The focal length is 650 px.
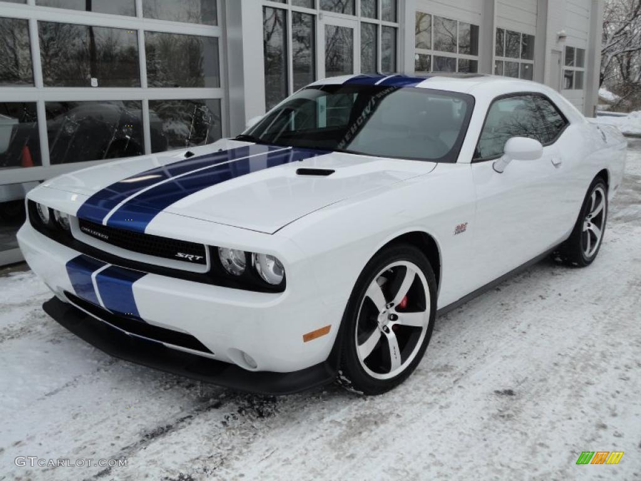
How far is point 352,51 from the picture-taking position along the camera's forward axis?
33.6 feet

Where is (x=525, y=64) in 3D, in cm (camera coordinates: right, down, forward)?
(592, -509, 1869)

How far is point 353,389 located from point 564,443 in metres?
0.90

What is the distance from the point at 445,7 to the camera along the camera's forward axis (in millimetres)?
14195

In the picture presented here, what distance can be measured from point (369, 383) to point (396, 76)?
7.29 feet

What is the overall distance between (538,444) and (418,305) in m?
0.84

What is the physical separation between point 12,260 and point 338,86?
2993 millimetres

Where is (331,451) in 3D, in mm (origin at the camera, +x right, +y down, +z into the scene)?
(43, 833, 2551)

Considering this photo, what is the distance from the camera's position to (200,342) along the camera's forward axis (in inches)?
102

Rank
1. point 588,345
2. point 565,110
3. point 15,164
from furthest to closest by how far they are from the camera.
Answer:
point 15,164, point 565,110, point 588,345

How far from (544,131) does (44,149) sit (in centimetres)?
436

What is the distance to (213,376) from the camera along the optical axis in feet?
8.56

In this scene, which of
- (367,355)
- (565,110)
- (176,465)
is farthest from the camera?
(565,110)

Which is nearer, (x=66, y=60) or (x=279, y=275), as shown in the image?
(x=279, y=275)

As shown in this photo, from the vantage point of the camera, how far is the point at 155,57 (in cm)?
713

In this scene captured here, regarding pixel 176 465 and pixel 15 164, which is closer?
pixel 176 465

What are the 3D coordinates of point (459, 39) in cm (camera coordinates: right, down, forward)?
(324, -468, 1503)

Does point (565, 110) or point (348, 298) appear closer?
point (348, 298)

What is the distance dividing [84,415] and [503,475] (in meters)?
1.76

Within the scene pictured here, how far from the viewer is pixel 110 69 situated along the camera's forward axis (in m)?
6.66

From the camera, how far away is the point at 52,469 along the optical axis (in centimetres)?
243

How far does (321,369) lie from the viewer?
2676mm

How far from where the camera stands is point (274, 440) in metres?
2.63
